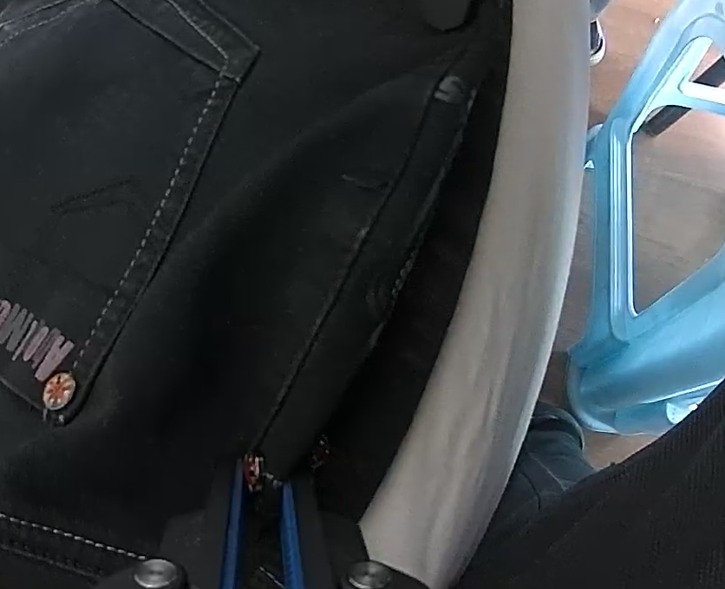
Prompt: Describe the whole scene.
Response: A gripper with blue inner pads is reaching toward a dark denim garment with light stitching, a pocket and metal rivets. The garment lies beside a curved, pale grey edge. Beyond that edge, a light blue plastic stool stands on a brownish floor, and parts of someone's dark clothing can be seen.

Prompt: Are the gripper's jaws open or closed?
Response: The jaws are slightly open, with a gap between their blue inner pads.

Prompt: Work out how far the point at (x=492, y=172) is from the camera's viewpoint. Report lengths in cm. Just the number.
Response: 12.5

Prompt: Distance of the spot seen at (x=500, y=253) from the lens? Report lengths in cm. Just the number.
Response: 12.3

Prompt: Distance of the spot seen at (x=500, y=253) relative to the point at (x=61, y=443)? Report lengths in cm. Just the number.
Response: 11.5

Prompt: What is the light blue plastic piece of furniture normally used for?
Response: Sitting on

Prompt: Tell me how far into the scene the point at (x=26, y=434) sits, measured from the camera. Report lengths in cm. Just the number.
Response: 11.2

